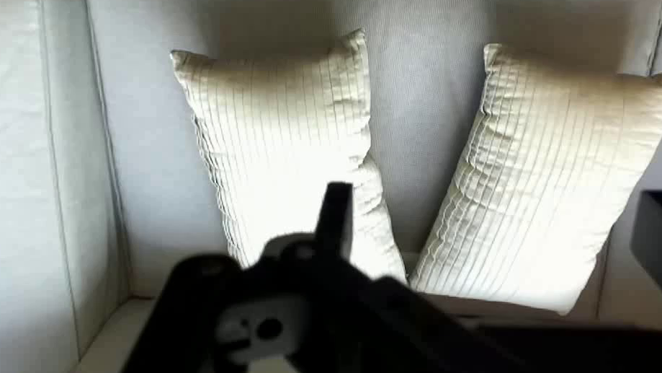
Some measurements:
Query: What distance separates the surface at (101,93) from the camera? Write numbers in words.
Result: eighty-six centimetres
Query: Find the depth of the surface at (459,34). Write numbers in words.
Result: seventy-nine centimetres
Query: Distance from the surface at (470,56) to the surface at (265,224)? Write numbers in words.
Result: forty centimetres
Query: Could you work out the distance between the surface at (101,93) and the surface at (459,34)? Write numbers in words.
Result: fifty-seven centimetres
